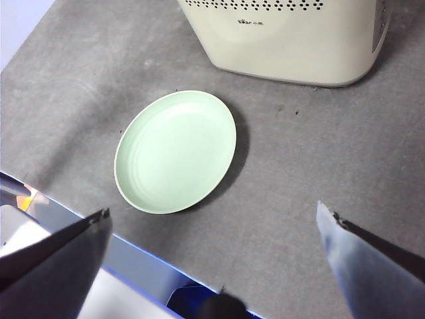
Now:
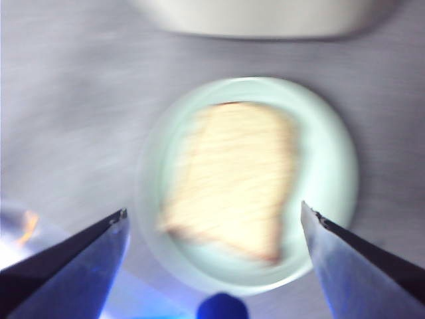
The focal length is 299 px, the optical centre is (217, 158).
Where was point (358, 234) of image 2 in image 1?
[342, 217]
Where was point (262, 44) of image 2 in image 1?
[279, 83]
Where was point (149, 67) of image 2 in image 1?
[187, 89]
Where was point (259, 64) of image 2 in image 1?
[276, 96]
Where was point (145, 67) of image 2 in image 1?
[183, 89]
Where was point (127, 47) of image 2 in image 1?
[168, 72]
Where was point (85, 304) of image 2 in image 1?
on the gripper
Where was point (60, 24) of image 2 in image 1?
[107, 47]
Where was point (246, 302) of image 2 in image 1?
on the gripper
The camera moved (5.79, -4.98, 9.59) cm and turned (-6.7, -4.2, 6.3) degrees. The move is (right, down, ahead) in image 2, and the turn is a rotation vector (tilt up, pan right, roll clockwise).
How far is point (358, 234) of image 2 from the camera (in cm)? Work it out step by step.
In image 1: (342, 217)
Lens distortion: small
With the camera's turn undone = (342, 217) rotated by (6.7, 4.2, -6.3) degrees = (371, 167)
Disparity in y = 167 − 234 = -67 px
Pixels from centre = 167 − 158 = 9 px
Depth = (focal length × move down − pixels from centre × move ahead) / disparity = (299 × (-4.98) − 9 × 9.59) / (-67) = (-1489.02 − 86.31) / (-67) = -1575.33 / (-67) = 23.5 cm
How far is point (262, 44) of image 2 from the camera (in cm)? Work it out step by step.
In image 1: (279, 83)
Lens distortion: small
With the camera's turn undone = (279, 83) rotated by (6.7, 4.2, -6.3) degrees = (294, 35)
Disparity in x = 294 − 262 = 32 px
Pixels from centre = 294 − 217 = 77 px
Depth = (focal length × move right − pixels from centre × move ahead) / disparity = (299 × 5.79 − 77 × 9.59) / 32 = (1731.21 − 738.43) / 32 = 992.78 / 32 = 31.0 cm
